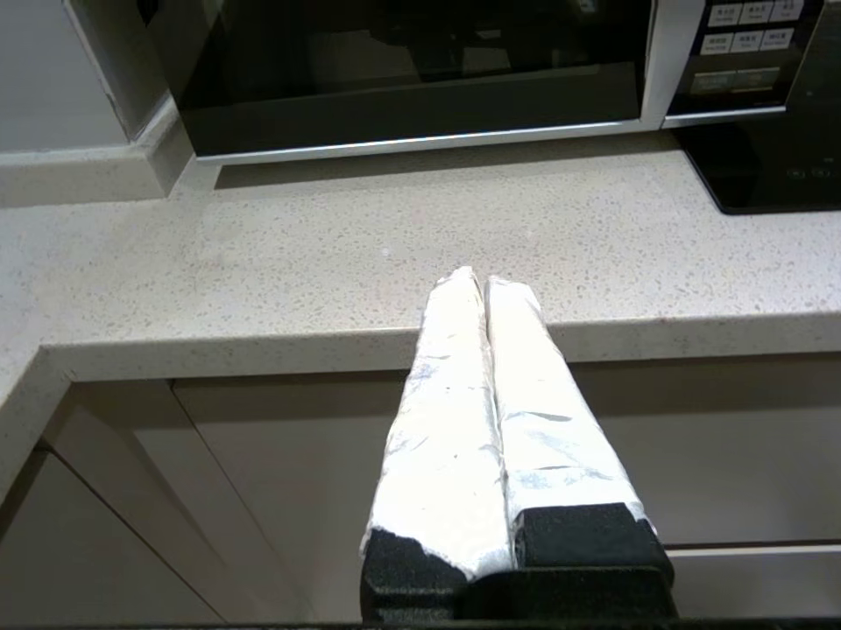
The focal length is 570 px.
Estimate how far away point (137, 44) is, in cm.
46.7
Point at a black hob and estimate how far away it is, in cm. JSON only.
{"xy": [832, 156], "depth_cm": 44.3}
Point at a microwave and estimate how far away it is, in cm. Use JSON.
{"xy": [307, 80], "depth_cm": 43.0}
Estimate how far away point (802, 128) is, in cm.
47.5
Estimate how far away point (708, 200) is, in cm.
41.7
